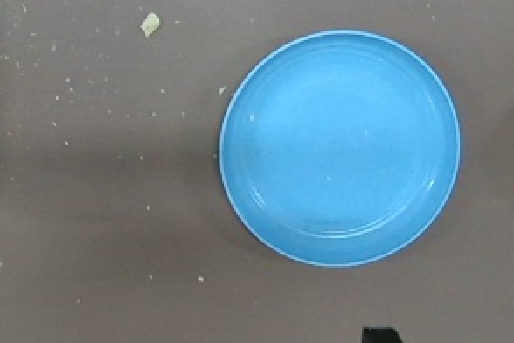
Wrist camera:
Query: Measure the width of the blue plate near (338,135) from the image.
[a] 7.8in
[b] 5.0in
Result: a
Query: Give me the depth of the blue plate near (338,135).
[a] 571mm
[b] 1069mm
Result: a
